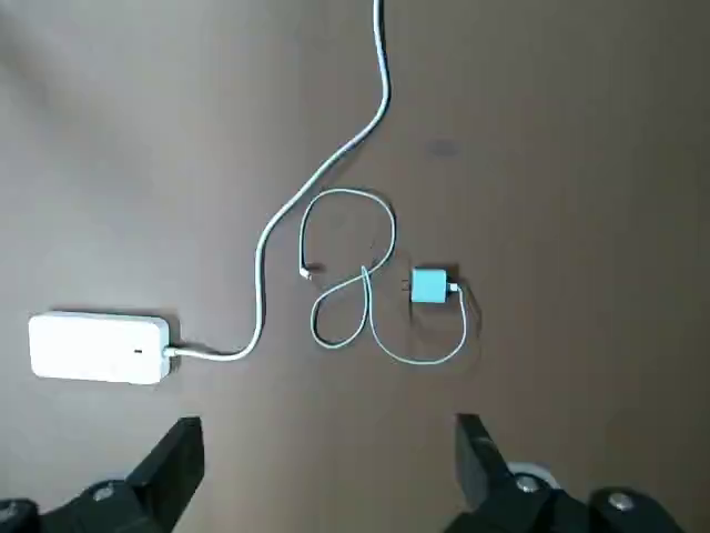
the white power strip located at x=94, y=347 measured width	9.2 cm
